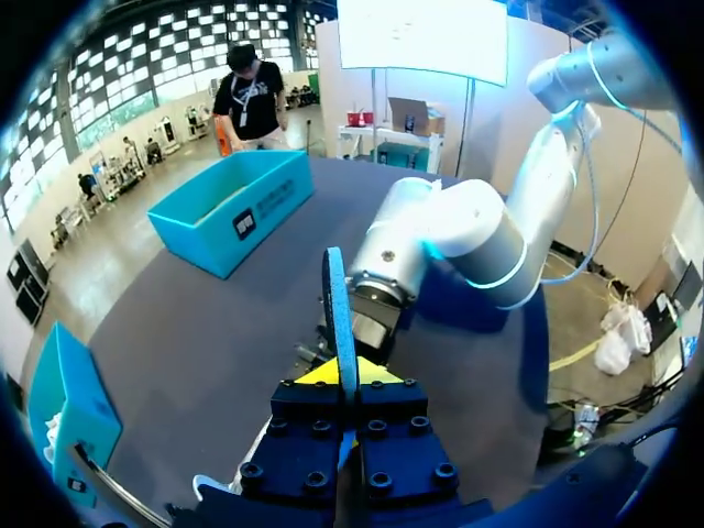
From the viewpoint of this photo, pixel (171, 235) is 42 cm away.
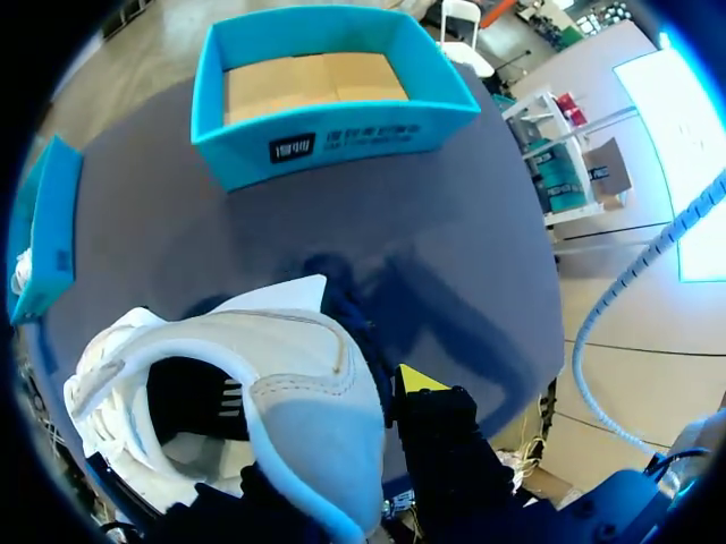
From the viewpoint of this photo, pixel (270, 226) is 30 cm away.
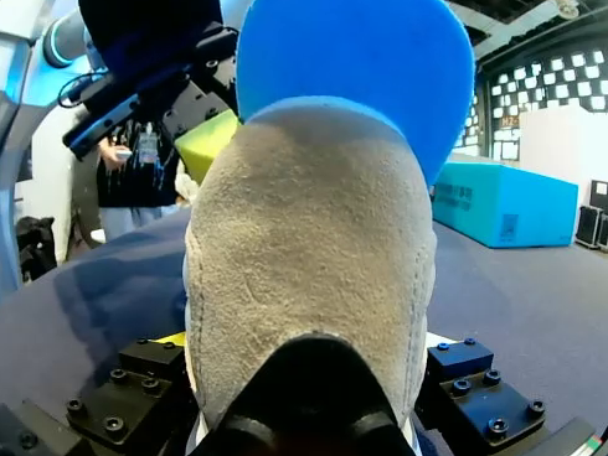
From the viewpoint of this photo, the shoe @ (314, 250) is 6 cm away.
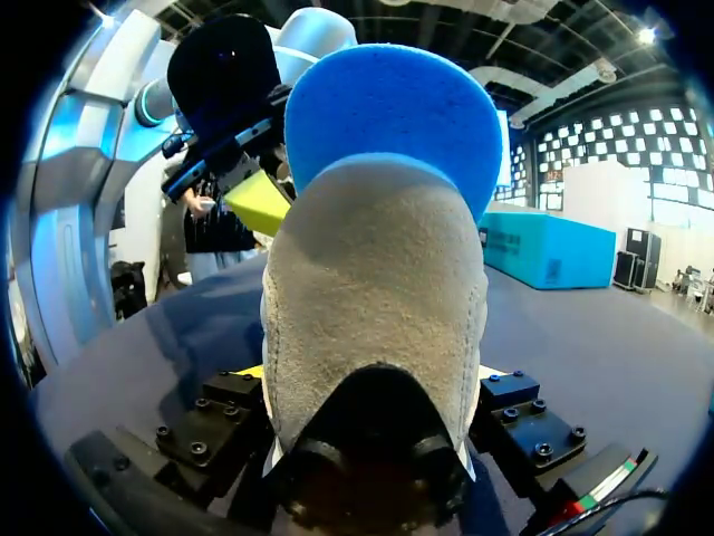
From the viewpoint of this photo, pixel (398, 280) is 6 cm away.
